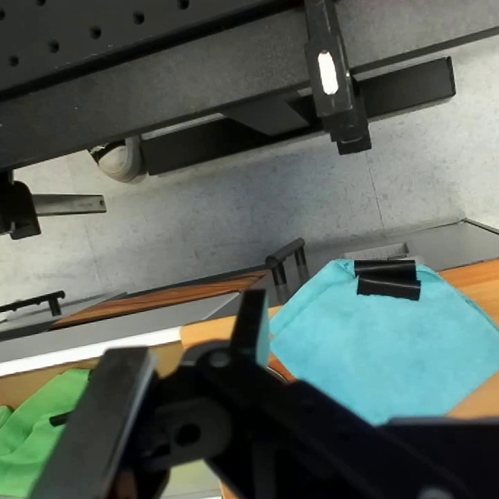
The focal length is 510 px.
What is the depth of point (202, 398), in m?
0.109
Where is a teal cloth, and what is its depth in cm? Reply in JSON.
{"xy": [396, 354], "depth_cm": 42.4}
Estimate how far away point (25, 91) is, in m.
0.313
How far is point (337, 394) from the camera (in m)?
0.433
